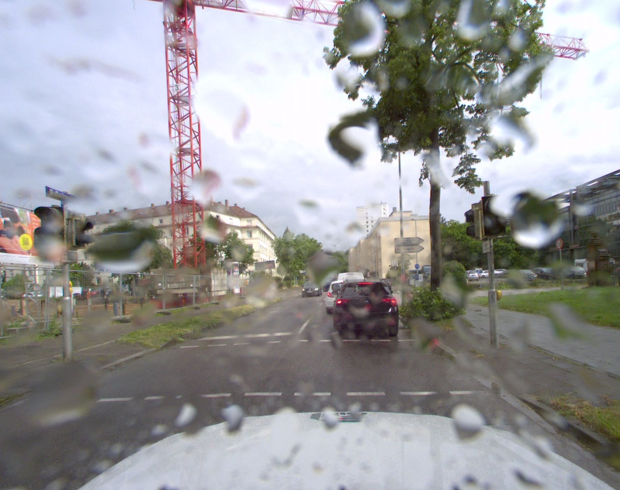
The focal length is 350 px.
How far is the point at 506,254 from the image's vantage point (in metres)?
73.6

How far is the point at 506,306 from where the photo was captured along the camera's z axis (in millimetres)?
12962

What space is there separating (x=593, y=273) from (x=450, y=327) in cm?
1654

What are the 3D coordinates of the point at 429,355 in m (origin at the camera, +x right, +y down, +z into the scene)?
(3.65, 3.32, 10.01)

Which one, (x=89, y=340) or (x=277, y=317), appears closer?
(x=89, y=340)

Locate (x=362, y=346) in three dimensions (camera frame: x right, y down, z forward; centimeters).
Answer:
(133, 250, 832)

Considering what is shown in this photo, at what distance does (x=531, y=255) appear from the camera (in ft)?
244

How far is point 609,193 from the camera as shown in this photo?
56784mm

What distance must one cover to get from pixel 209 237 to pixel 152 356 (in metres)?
33.2

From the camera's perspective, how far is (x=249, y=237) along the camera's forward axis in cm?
8043

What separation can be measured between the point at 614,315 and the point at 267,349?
883cm

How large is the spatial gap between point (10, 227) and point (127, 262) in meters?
34.9

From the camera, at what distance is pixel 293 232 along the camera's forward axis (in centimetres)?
6887

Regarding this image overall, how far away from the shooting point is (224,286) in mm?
32339

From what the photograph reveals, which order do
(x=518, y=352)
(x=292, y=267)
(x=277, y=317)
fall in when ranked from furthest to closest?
(x=292, y=267) → (x=277, y=317) → (x=518, y=352)

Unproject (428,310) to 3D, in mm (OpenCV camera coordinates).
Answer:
(3631, 1967, 10130)

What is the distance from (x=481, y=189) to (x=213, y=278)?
2588 centimetres

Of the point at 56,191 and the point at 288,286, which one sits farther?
the point at 288,286

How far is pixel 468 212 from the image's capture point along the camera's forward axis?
7.00 metres

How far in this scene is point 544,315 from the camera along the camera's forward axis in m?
9.96

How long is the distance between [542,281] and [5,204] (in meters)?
41.5

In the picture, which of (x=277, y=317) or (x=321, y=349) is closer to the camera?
(x=321, y=349)

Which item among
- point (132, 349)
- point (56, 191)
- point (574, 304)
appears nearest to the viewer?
point (56, 191)
